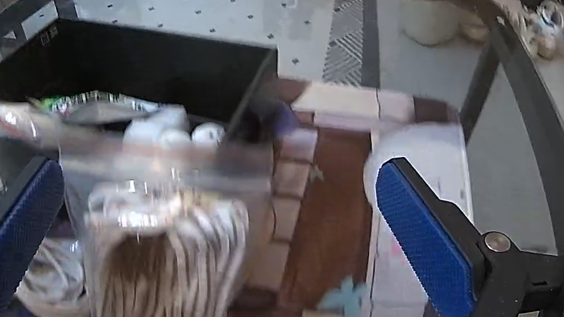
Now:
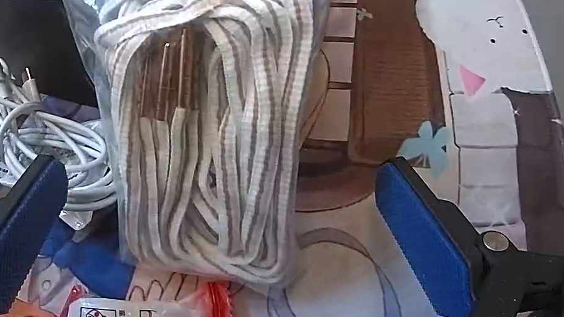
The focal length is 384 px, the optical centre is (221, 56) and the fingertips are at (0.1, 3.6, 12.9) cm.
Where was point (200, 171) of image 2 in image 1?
[155, 316]
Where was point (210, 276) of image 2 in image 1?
out of view
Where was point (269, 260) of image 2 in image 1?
out of view
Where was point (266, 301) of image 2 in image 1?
out of view
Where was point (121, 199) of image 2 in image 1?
out of view
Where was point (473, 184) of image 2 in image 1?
out of view
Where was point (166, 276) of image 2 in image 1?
out of view
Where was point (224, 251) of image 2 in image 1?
out of view
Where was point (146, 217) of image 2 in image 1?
out of view
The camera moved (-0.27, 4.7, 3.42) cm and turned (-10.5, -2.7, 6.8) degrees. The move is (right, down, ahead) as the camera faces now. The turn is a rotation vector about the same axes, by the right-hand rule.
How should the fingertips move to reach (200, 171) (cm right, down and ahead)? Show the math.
In image 1: (155, 316)
Lens distortion: too large to triangulate
Depth by eye ≈ 10.7 cm
Right of the camera = (x − centre x) × depth ÷ focal length = (200 − 221) × 10.7 ÷ 384 = -0.6 cm
Down from the camera = (y − centre y) × depth ÷ focal length = (171 − 56) × 10.7 ÷ 384 = 3.2 cm
From the fingertips = (right, down, depth) − fingertips = (-0.6, 3.2, 10.7) − (0.1, 3.6, 12.9) = (-0.7, -0.4, -2.2) cm
Between the fingers? yes
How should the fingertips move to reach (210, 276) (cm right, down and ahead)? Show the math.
In image 1: out of view, so can't triangulate
Depth by eye ≈ 11.7 cm
Right of the camera ≈ -0.4 cm
Down from the camera ≈ 7.6 cm
From the fingertips = (right, down, depth) − fingertips = (-0.4, 7.6, 11.7) − (0.1, 3.6, 12.9) = (-0.5, 4.0, -1.2) cm
Between the fingers? no
